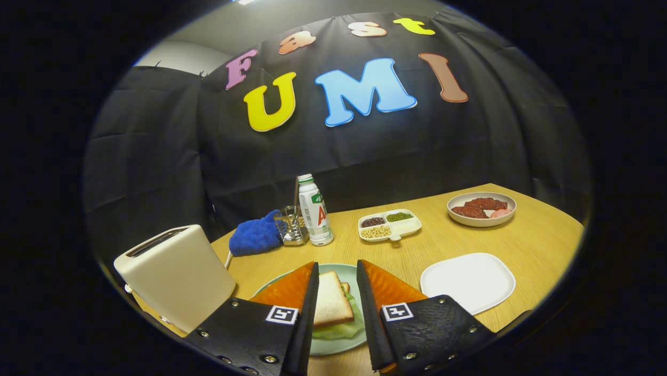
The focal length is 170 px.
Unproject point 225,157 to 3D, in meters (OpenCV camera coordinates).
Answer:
(-0.578, -0.191, 0.793)

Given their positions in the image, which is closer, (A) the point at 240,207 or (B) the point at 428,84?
(B) the point at 428,84

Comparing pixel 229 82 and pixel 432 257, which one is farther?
pixel 229 82

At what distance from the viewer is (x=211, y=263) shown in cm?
21.3

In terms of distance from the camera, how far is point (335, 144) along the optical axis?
2.043 feet

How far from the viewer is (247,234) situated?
0.438 m

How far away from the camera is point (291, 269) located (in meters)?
0.332

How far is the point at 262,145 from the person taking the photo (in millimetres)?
723

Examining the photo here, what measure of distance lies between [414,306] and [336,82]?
29.57 inches

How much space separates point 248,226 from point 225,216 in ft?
1.809

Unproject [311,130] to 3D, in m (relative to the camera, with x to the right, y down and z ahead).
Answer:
(-0.088, -0.256, 0.645)

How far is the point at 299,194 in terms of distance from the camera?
41.8 cm

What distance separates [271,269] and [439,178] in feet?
2.047

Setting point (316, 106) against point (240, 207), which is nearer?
point (316, 106)

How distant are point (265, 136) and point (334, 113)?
1.073ft

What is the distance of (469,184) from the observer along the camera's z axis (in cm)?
52.5

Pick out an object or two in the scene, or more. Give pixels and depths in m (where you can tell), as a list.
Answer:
- blue cloth (255, 237): 0.432 m
- wooden table (535, 240)
- small metal rack (291, 225): 0.462 m
- cream toaster (178, 272)
- pale green plate (338, 347)
- bottle (315, 211): 0.414 m

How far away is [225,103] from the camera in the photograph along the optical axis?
747mm
